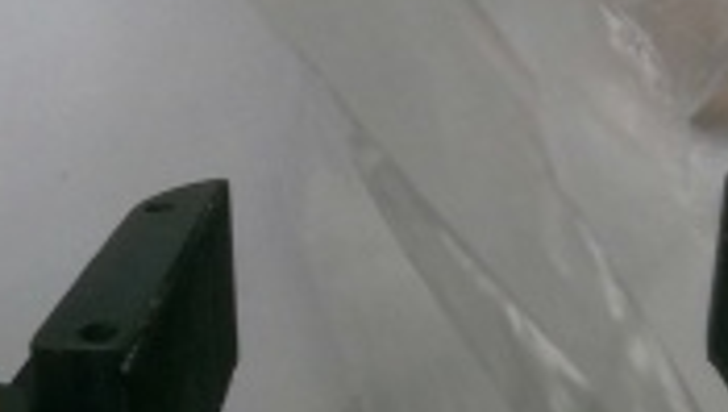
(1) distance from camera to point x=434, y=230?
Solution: That's 163mm.
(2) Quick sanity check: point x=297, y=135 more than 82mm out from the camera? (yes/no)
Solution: yes
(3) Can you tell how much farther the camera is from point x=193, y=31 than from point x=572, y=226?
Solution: Something like 26mm.
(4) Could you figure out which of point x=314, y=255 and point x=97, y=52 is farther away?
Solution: Point x=97, y=52 is more distant.
